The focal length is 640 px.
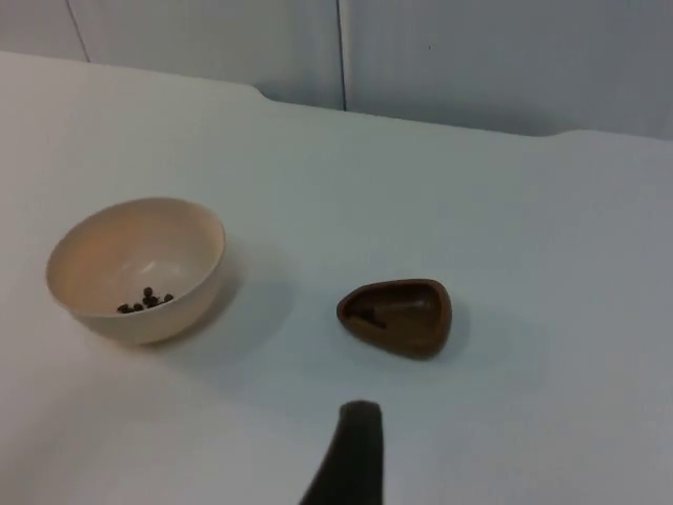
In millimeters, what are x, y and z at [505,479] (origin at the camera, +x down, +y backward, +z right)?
(140, -434, 114)

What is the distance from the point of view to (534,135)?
75.7 cm

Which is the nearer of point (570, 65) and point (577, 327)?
point (577, 327)

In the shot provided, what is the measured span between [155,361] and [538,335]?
0.315 meters

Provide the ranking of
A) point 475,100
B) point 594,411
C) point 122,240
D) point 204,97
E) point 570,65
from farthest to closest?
point 204,97 > point 475,100 > point 570,65 > point 122,240 > point 594,411

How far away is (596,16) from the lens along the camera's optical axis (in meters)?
0.642

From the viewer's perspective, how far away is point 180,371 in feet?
1.715

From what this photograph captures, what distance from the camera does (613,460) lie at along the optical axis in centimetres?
43.8

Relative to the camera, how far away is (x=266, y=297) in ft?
1.889

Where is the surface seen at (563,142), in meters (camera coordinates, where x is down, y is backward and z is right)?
(-0.142, -0.716, 0.252)

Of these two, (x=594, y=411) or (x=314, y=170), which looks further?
(x=314, y=170)

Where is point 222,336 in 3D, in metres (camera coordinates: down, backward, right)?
(0.056, -0.547, -0.096)

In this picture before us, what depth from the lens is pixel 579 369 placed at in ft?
1.619

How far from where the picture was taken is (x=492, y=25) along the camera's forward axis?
687 millimetres

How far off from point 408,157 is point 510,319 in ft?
0.841

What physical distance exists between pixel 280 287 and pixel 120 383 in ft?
0.517

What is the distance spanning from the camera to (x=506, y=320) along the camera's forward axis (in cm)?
53.5

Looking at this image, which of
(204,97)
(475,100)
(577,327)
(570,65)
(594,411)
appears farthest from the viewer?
(204,97)

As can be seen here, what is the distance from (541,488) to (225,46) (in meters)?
0.656

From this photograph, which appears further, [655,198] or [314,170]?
[314,170]

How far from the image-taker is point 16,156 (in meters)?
0.780

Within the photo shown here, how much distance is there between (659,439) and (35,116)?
801mm

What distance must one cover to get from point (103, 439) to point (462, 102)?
1.765 feet
